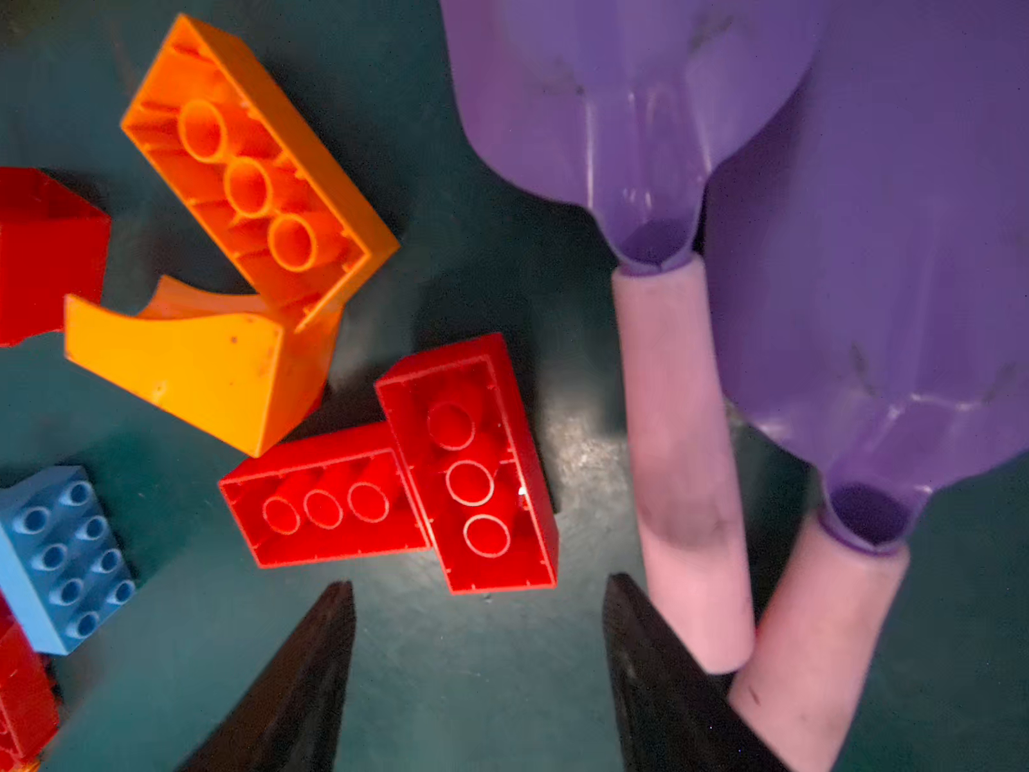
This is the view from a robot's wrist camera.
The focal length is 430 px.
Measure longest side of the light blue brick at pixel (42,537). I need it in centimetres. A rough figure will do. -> 6 cm
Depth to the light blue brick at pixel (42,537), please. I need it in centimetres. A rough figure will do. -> 17 cm
